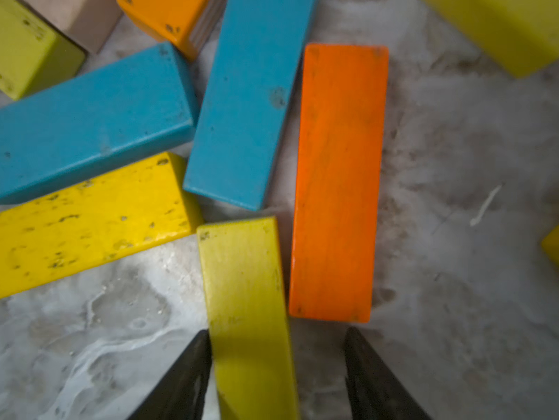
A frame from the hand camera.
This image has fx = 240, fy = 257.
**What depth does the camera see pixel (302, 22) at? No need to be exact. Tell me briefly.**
Pixel (302, 22) sits 8 centimetres from the camera.

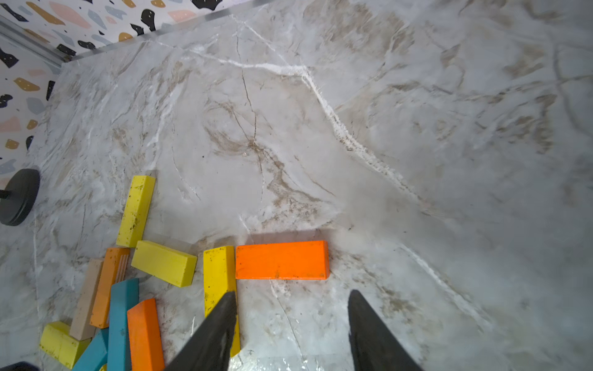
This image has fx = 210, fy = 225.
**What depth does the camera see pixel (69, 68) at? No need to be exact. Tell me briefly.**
Pixel (69, 68) sits 52 centimetres from the camera.

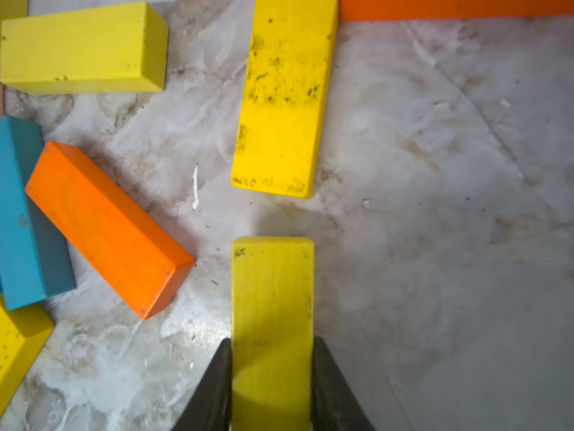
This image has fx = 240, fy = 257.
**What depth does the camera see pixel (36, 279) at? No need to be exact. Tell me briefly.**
Pixel (36, 279) sits 11 centimetres from the camera.

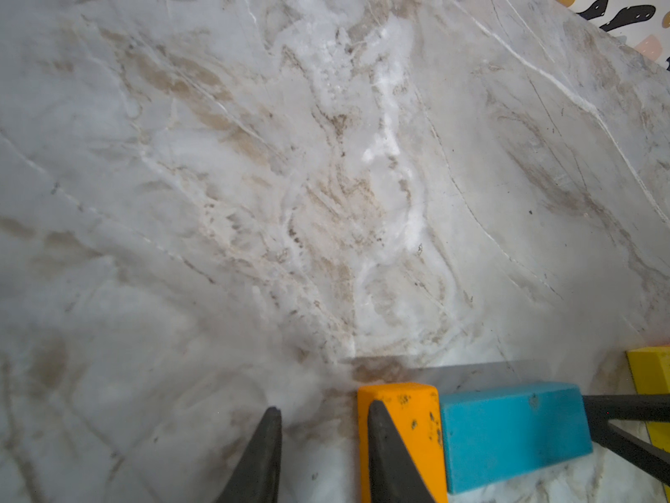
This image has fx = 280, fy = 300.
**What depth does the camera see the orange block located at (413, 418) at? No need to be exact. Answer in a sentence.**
The orange block located at (413, 418) sits 10 centimetres from the camera.

